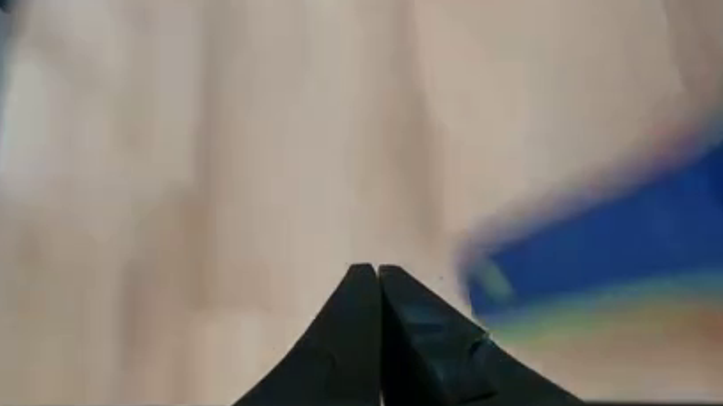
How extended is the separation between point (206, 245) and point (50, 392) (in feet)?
0.413

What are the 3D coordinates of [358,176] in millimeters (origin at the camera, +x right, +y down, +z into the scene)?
(-2, -14, 294)

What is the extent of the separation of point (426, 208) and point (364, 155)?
1.80 inches

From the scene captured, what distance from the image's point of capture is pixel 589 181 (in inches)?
9.97

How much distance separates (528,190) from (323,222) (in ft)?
0.330

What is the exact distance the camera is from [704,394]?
0.215 m

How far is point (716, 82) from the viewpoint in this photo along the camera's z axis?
249 millimetres

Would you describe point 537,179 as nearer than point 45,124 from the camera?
Yes

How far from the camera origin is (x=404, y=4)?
321 mm

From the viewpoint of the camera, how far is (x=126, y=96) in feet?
1.245

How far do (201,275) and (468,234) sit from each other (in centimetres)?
14.5

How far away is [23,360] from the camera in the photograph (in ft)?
1.093

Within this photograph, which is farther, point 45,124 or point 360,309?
point 45,124

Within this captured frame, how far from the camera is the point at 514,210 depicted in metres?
0.261

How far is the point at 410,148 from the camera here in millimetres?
289

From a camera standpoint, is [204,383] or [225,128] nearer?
[204,383]

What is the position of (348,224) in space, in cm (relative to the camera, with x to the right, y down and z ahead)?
(-0.7, 1.0, 28.7)
